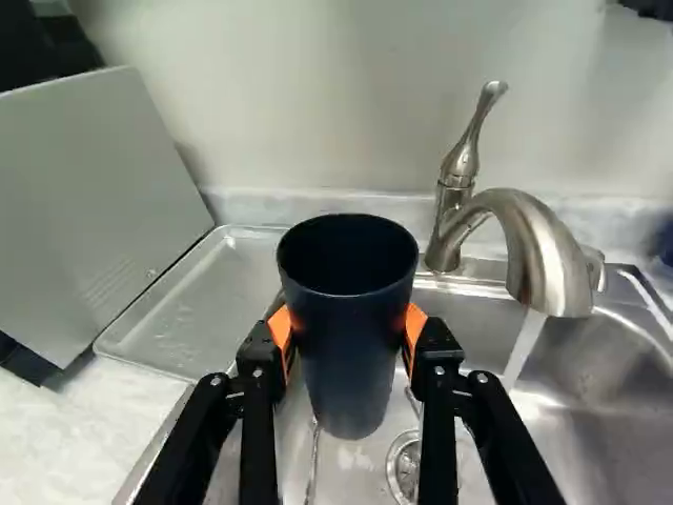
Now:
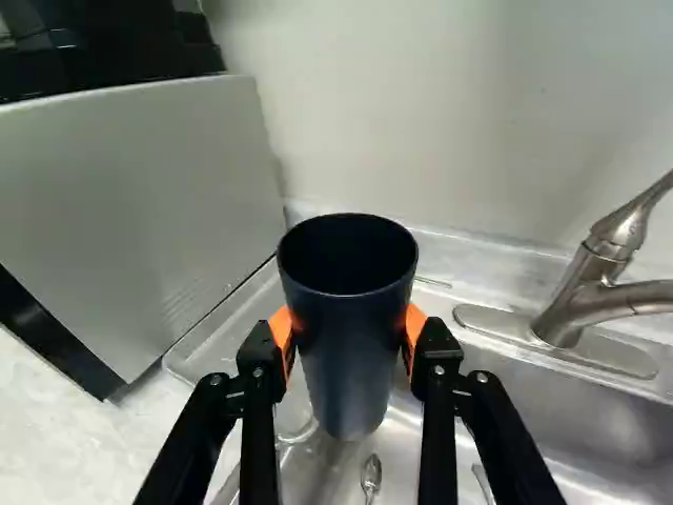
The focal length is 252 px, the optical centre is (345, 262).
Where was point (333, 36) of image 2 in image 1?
[205, 18]
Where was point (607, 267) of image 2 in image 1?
[457, 196]
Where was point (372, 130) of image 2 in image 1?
[264, 105]
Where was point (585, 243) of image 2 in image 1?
[439, 180]
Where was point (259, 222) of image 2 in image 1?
[174, 208]
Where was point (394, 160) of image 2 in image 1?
[291, 131]
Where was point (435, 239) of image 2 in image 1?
[343, 200]
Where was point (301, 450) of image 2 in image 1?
hidden
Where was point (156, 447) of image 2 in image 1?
[96, 416]
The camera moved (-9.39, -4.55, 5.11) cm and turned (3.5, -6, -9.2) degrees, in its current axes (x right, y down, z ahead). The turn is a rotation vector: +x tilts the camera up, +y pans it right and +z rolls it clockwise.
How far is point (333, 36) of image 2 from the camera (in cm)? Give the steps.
In image 1: (205, 18)
Lens distortion: too large to triangulate
Estimated depth ~ 35.7 cm
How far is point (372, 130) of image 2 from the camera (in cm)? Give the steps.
In image 1: (264, 105)
Lens distortion: small
Corrected for the turn = (264, 105) rotated by (-3.5, 6, 9.2) degrees = (318, 121)
Disparity in x = 318 - 372 = -54 px
Pixels from centre = 318 - 345 = -27 px
Depth = (focal length * move right - pixels from centre * move ahead) / disparity = (252 * (-9.39) - (-27) * 5.11) / (-54) = (-2366.28 - (-137.97)) / (-54) = -2228.31 / (-54) = 41.3 cm
